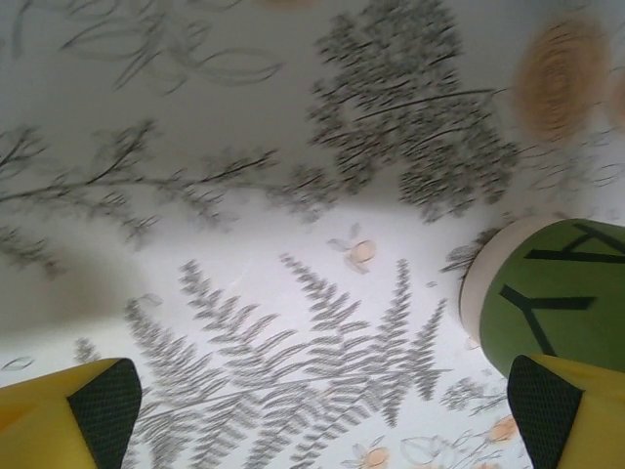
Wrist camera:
- How far into the scene is the surface at (373, 106), counting from the camera?
(1) 425mm
(2) 220mm
(3) 59mm
(4) 114mm
- (4) 114mm
- Please report the distance between the lens and the surface at (88, 280).
(1) 104mm
(2) 53mm
- (1) 104mm
- What's the range from the camera to the surface at (114, 230)?
(1) 59mm
(2) 175mm
(3) 102mm
(4) 302mm
- (3) 102mm
- Estimate the real-world distance between the surface at (373, 106) and the surface at (18, 187).
(1) 27mm
(2) 51mm
(3) 96mm
(4) 182mm
- (3) 96mm
- Estimate depth: the surface at (111, 127).
(1) 94mm
(2) 652mm
(3) 342mm
(4) 179mm
- (1) 94mm
- Find the depth of the surface at (241, 187).
(1) 109mm
(2) 206mm
- (1) 109mm
